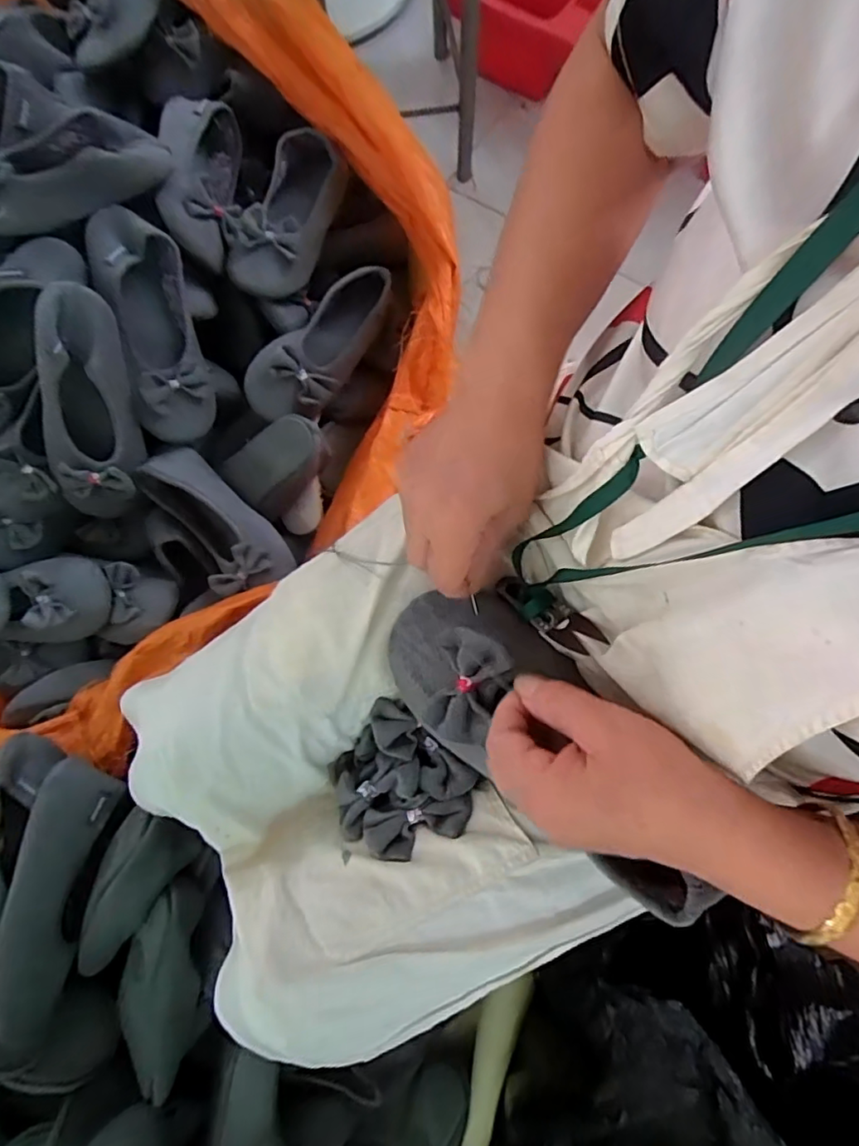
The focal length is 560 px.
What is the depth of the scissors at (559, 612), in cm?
34.9
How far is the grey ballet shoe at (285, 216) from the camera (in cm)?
69.2
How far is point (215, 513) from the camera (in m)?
0.633
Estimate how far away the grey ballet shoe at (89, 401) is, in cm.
60.2
